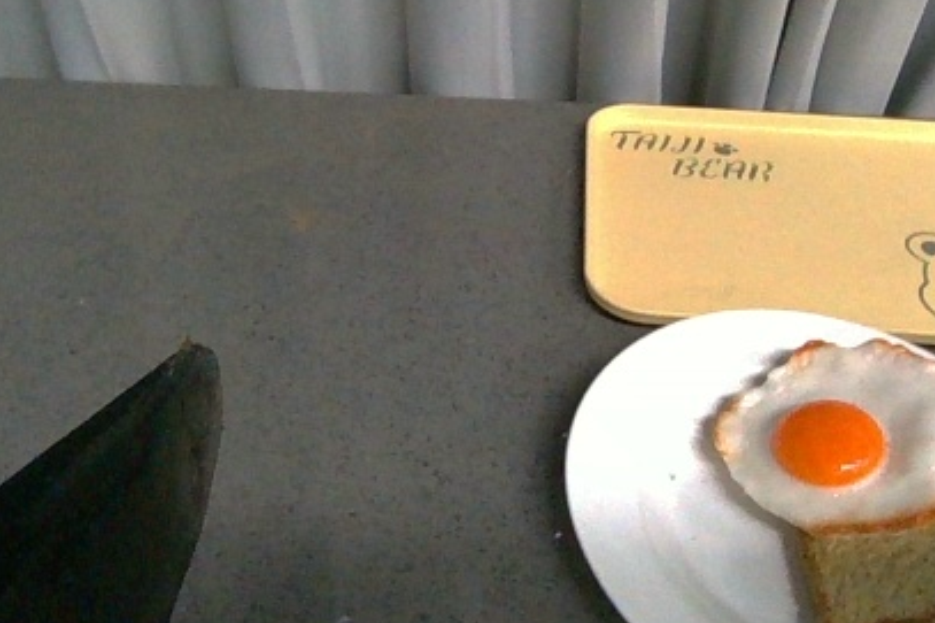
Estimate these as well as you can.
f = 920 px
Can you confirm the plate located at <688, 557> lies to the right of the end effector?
Yes.
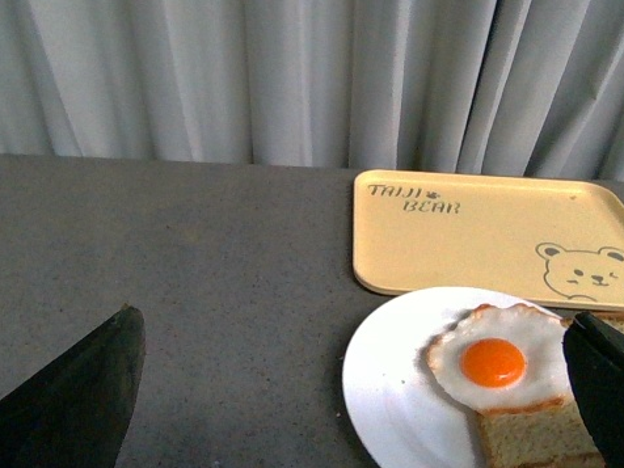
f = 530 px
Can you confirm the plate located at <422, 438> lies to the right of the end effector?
Yes.
